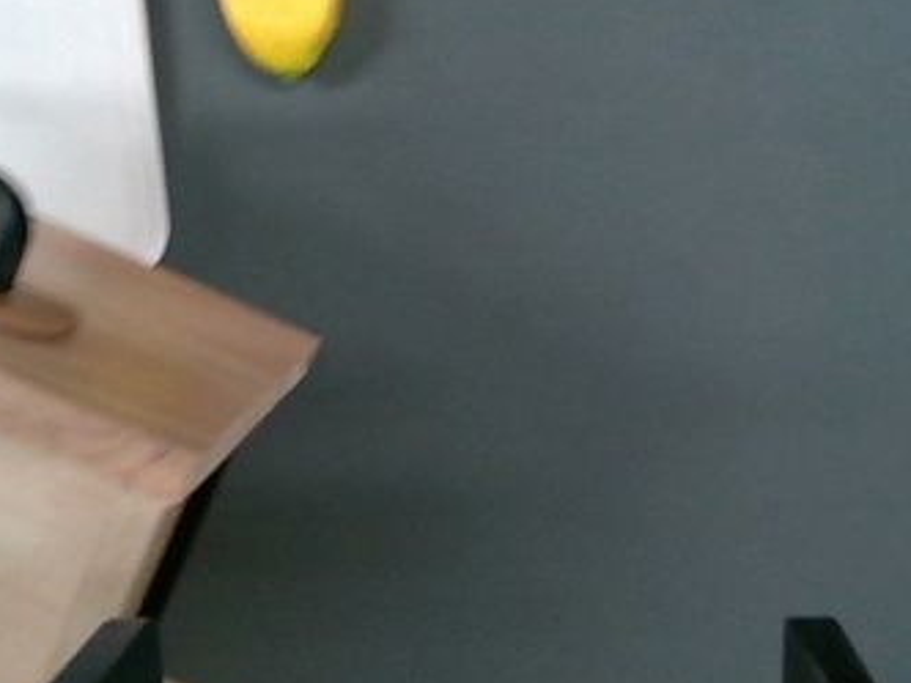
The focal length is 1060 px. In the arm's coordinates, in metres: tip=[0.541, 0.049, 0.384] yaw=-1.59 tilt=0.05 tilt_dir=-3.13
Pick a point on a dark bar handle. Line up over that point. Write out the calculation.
Dark bar handle: at (6, 218)
Where the gripper would land: (511, 237)
Offset right in the picture ≈ -0.129 m
Offset up in the picture ≈ 0.047 m
Picture right, in the arm's axes = (cos(yaw), sin(yaw)) = (cos(-1.59), sin(-1.59)) = (-0.019, -1.000)
Picture up, in the arm's axes = (-sin(yaw), cos(yaw)) = (1.000, -0.019)
Move = offset right · picture right + offset up · picture up = -0.129 · (-0.019, -1.000) + 0.047 · (1.000, -0.019) = (0.049, 0.128) m
New position = tip + move = (0.541, 0.049) + (0.049, 0.128) = (0.590, 0.177) m
Length of the move = √(0.049² + 0.128²) = 0.137 m
Lined up to begin with (within 0.02 m)? 0.137 ≥ 0.02, so no
